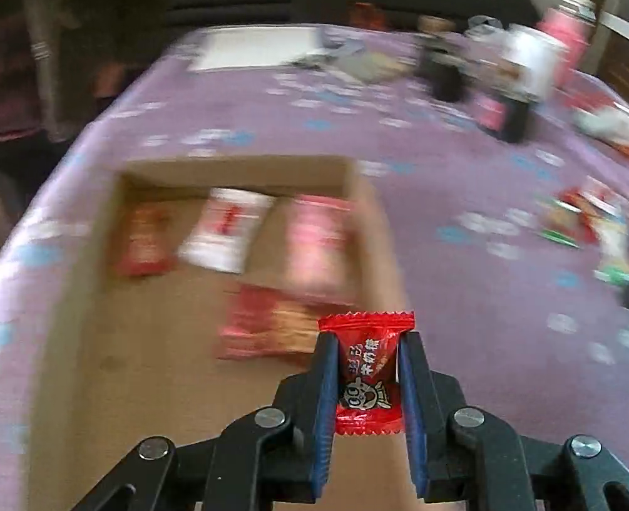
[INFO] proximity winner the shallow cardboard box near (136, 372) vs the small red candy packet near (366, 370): small red candy packet
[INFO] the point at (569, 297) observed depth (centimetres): 25.1
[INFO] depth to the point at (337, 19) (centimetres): 126.7
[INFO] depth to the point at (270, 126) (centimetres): 38.7
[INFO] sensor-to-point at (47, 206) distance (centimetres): 29.0
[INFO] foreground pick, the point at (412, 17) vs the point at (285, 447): point at (285, 447)
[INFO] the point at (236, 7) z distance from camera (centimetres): 124.1
